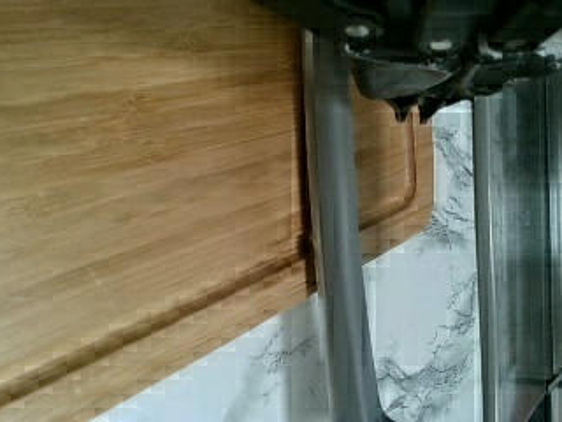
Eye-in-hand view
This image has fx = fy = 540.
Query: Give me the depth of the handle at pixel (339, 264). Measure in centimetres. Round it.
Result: approx. 19 centimetres
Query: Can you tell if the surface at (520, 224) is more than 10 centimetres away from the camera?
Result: yes
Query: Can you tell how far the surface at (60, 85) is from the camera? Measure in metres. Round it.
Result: approx. 0.14 metres
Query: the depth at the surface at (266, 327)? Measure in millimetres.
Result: approx. 215 millimetres
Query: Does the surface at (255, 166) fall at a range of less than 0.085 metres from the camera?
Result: no
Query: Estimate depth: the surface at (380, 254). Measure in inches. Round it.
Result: approx. 9 inches
